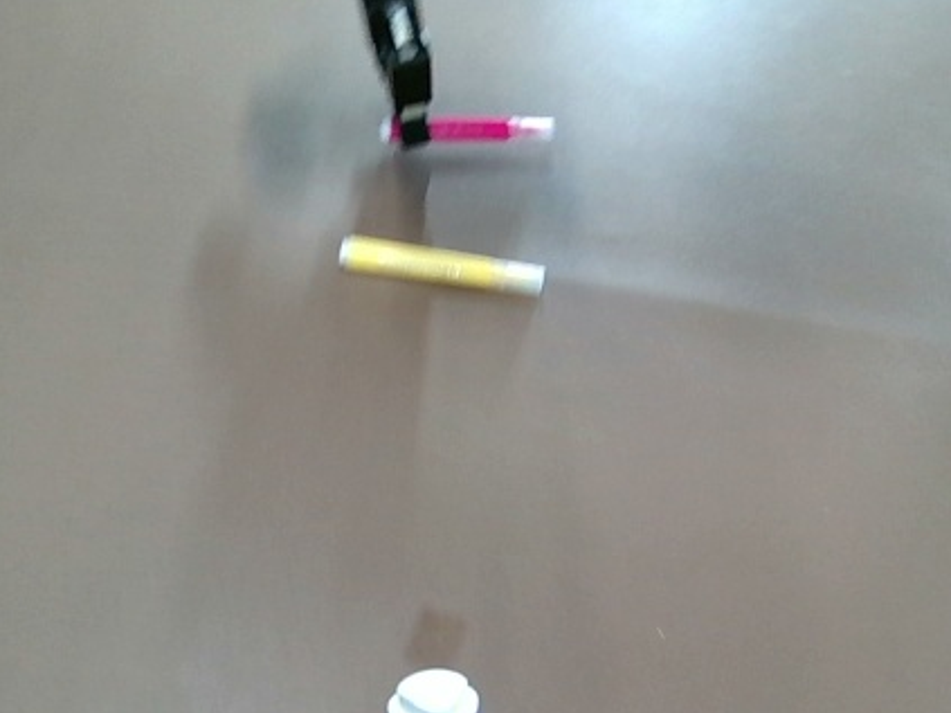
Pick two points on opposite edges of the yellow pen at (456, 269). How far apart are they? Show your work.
Real size ≈ 13.8 cm
Endpoints: (340, 250), (542, 284)
Size in pixels = sqrt((542 - 340)^2 + (284 - 250)^2) = 205 px
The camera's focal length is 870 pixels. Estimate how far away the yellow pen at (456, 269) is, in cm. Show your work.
Depth = focal length * real size / size in pixels = 870 * 13.8 / 205 = 58.6 cm
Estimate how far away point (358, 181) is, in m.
0.640
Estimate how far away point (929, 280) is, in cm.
69.2
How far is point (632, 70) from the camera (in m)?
0.810
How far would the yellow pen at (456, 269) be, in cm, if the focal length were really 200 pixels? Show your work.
Depth = focal length * real size / size in pixels = 200 * 13.8 / 205 = 13.5 cm
